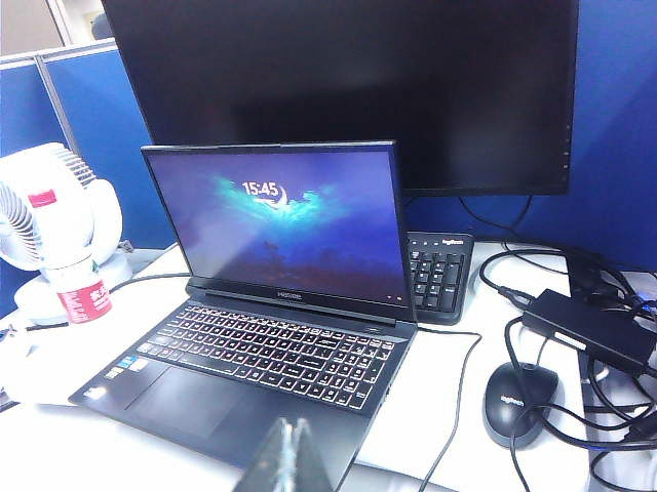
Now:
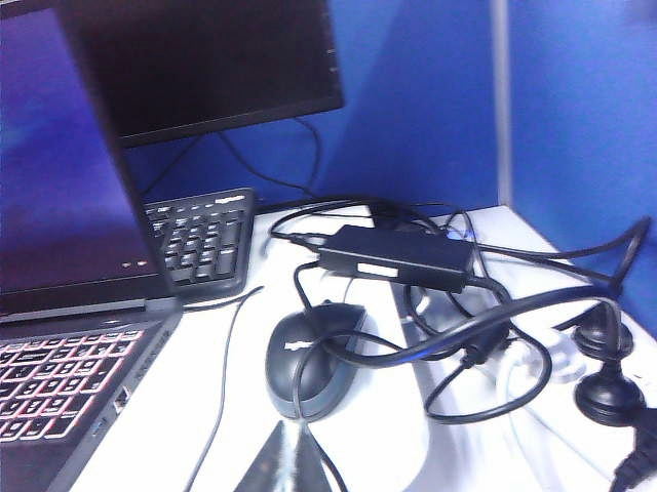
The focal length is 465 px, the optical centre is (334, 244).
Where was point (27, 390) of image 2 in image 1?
[330, 368]
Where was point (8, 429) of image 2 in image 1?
[327, 394]
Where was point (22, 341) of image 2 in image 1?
[317, 328]
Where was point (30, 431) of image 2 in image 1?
[340, 399]
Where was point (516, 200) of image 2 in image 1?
out of view
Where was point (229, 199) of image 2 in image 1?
[453, 241]
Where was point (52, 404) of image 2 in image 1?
[349, 384]
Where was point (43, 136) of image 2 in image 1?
[361, 217]
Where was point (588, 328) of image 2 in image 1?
out of view
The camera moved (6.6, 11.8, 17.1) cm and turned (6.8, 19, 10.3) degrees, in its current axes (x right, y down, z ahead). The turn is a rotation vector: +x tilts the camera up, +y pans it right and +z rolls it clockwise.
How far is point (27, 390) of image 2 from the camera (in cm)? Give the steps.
Match in image 1: (330, 368)
Lens distortion: small
Without the rotation = (330, 368) rotated by (-6.8, -19, -10.3) degrees = (197, 451)
Disparity in x = 197 - 27 = 170 px
Pixels from centre = 197 - 334 = -137 px
Depth = (focal length * move right - pixels from centre * move ahead) / disparity = (465 * 6.6 - (-137) * 17.1) / 170 = (3069 - (-2342.7)) / 170 = 5411.7 / 170 = 31.8 cm
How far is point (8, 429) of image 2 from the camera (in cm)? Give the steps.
Match in image 1: (327, 394)
Lens distortion: small
Without the rotation = (327, 394) rotated by (-6.8, -19, -10.3) degrees = (199, 481)
Disparity in x = 199 - 8 = 191 px
Pixels from centre = 199 - 334 = -135 px
Depth = (focal length * move right - pixels from centre * move ahead) / disparity = (465 * 6.6 - (-135) * 17.1) / 191 = (3069 - (-2308.5)) / 191 = 5377.5 / 191 = 28.2 cm
